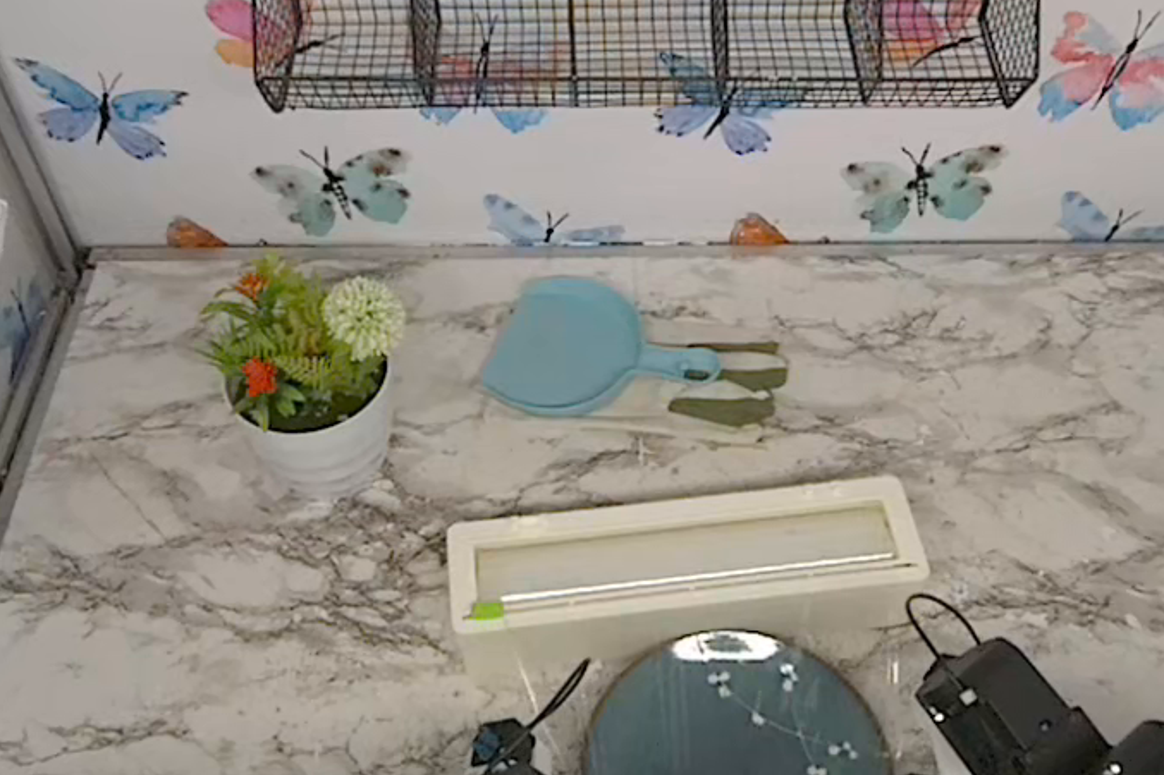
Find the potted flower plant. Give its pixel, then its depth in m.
(305, 368), 0.904 m
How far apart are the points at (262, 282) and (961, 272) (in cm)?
64.7
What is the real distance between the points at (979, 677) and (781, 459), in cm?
40.1
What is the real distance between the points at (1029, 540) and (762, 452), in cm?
22.3
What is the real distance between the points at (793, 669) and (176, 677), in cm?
45.3
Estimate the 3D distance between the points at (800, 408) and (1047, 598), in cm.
25.6
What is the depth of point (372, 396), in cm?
98.3
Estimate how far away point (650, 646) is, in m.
0.941
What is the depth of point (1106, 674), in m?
0.964
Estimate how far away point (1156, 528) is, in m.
1.043
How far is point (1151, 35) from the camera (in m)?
1.097
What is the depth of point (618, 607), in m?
0.902
